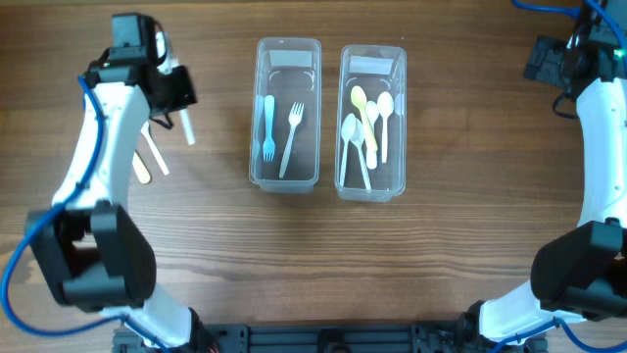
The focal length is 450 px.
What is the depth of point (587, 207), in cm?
47.1
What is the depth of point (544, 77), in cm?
69.6
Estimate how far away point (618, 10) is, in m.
0.542
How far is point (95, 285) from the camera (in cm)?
46.3
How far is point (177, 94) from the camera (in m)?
0.742
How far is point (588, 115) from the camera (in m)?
0.512
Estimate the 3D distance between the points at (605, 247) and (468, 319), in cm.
33.5
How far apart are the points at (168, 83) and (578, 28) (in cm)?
58.7
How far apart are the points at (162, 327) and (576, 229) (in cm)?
51.0
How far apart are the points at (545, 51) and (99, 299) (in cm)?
71.6
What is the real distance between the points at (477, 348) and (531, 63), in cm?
47.3
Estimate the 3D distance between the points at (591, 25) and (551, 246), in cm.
29.7
